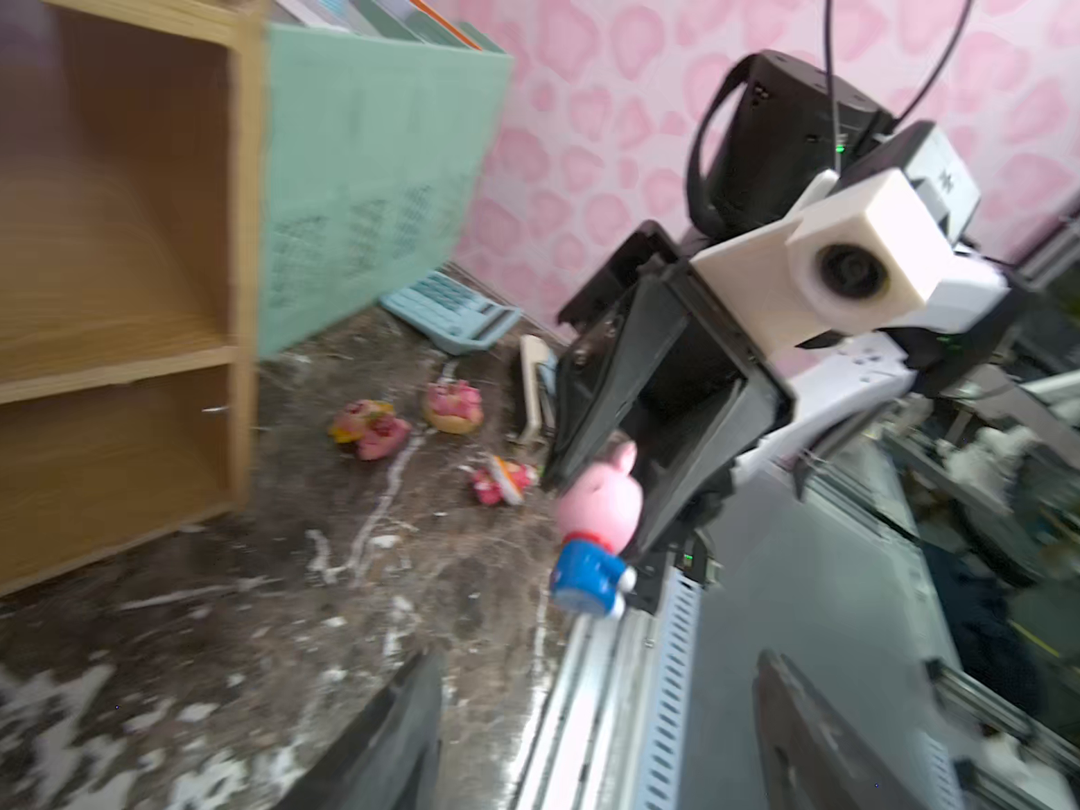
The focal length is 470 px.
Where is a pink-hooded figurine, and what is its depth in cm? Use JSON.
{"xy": [598, 510], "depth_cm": 14.3}
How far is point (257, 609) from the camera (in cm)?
33.3
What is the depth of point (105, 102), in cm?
27.4
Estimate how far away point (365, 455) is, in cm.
43.0
